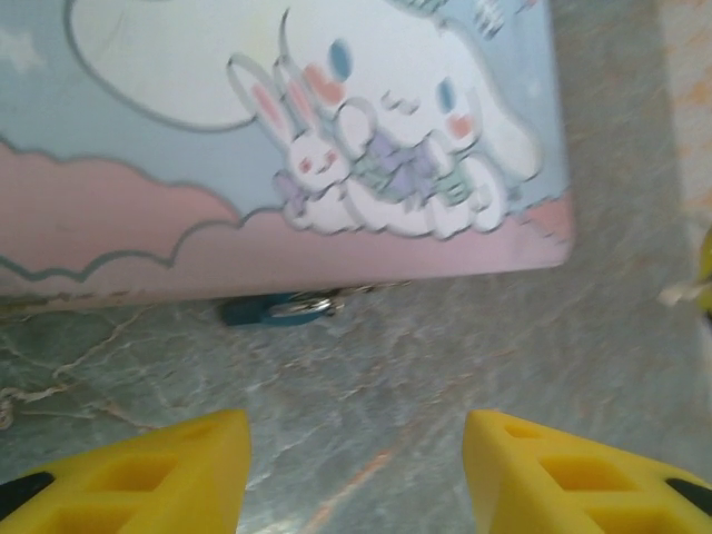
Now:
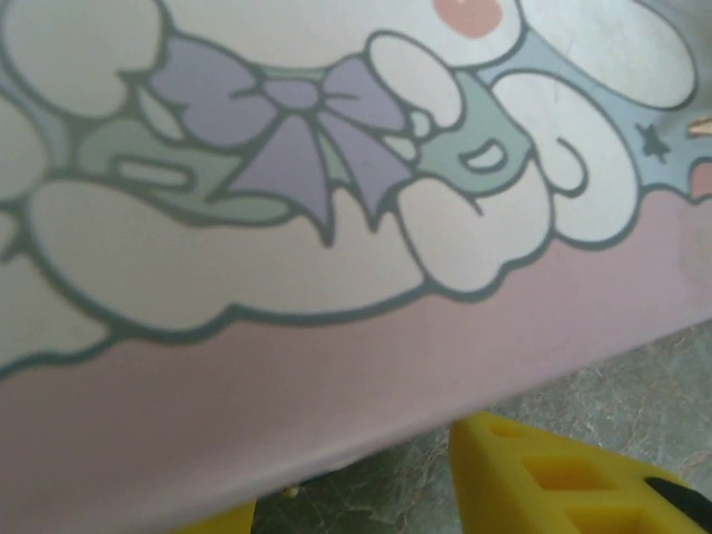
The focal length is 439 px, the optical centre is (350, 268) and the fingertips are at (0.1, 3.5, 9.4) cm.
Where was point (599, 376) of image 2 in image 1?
[461, 292]
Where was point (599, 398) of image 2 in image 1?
[459, 304]
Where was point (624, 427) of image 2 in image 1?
[468, 324]
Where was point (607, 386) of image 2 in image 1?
[465, 299]
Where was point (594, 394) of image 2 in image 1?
[457, 301]
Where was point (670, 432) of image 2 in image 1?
[492, 333]
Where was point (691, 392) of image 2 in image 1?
[507, 316]
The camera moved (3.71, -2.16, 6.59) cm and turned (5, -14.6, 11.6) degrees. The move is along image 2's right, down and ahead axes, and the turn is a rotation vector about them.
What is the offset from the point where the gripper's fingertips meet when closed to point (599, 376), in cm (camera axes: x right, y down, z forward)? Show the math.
In image 1: (461, 292)
Lens distortion: small
Corrected for the turn = (461, 292) rotated by (-5, 14.6, -11.6) degrees = (599, 298)
Shift in y = 298 - 376 = -78 px
Pixels from centre = 298 - 268 = 30 px
Depth = (focal length * move down - pixels from centre * move ahead) / shift = (439 * (-2.16) - 30 * 6.59) / (-78) = (-948.24 - 197.7) / (-78) = -1145.94 / (-78) = 14.7 cm
Right of the camera = (x - centre x) * depth / focal length = (599 - 350) * 14.7 / 439 = 8.3 cm
Down from the camera = (y - centre y) * depth / focal length = (376 - 268) * 14.7 / 439 = 3.6 cm
From the fingertips = (right, down, depth) - fingertips = (8.3, 3.6, 14.7) - (0.1, 3.5, 9.4) = (8.2, 0.1, 5.3) cm
Between the fingers? no
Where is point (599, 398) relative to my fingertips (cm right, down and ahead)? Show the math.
In image 1: (459, 304)
Lens distortion: small
Corrected for the turn = (459, 304) rotated by (-5, 14.6, -11.6) degrees = (600, 311)
Shift in y = 311 - 398 = -87 px
Pixels from centre = 311 - 268 = 43 px
Depth = (focal length * move down - pixels from centre * move ahead) / shift = (439 * (-2.16) - 43 * 6.59) / (-87) = (-948.24 - 283.37) / (-87) = -1231.61 / (-87) = 14.2 cm
Right of the camera: about 8.2 cm
Down from the camera: about 4.3 cm
From the fingertips = (right, down, depth) - fingertips = (8.2, 4.3, 14.2) - (0.1, 3.5, 9.4) = (8.1, 0.8, 4.8) cm
Between the fingers? no
